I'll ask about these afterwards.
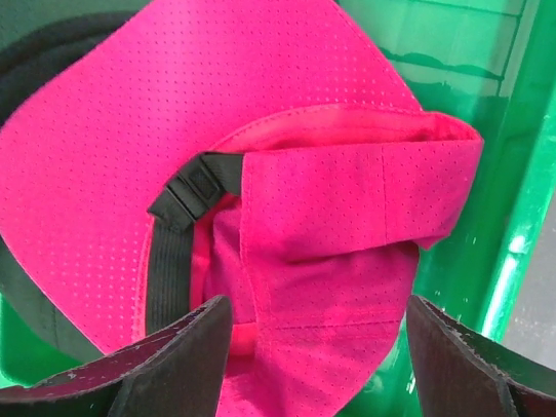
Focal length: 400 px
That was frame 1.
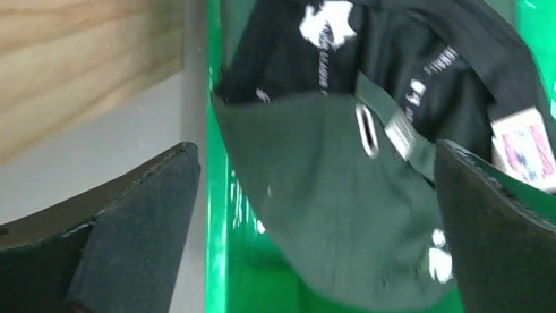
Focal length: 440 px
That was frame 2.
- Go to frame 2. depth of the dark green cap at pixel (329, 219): 19.3 cm.
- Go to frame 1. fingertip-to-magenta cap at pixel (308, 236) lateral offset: 0.5 cm to the left.
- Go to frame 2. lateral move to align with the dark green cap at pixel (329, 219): 0.7 cm to the right.
